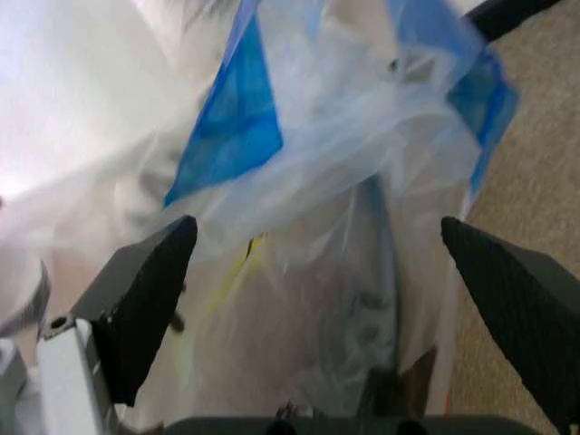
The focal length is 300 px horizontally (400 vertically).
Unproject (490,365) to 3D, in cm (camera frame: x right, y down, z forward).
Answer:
(20.6, 11.1, 29.4)

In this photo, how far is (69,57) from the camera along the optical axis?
0.448 metres

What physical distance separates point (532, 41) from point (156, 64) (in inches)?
20.40

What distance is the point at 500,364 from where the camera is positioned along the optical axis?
0.950 feet

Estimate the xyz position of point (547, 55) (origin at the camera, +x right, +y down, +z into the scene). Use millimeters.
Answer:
(314, -149, 350)

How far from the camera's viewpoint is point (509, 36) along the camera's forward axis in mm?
382

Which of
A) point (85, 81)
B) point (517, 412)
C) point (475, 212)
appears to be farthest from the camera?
point (85, 81)

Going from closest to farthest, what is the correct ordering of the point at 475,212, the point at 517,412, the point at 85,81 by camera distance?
the point at 517,412, the point at 475,212, the point at 85,81

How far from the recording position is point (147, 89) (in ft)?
1.587

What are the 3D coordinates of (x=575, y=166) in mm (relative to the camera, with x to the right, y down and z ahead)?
(304, -42, 307)

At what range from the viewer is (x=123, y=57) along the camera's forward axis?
0.445 meters

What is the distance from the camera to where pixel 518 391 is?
27.4 cm

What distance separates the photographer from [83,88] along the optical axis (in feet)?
1.600

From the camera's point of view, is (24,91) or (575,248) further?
(24,91)

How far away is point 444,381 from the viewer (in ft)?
1.023

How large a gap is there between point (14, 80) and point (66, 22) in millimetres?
162

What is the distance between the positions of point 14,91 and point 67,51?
147 mm

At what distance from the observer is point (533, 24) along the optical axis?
0.369 m

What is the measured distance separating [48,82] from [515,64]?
69.7 cm

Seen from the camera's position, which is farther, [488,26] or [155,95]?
[155,95]

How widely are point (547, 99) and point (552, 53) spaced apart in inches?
1.87

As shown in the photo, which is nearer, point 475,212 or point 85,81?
point 475,212
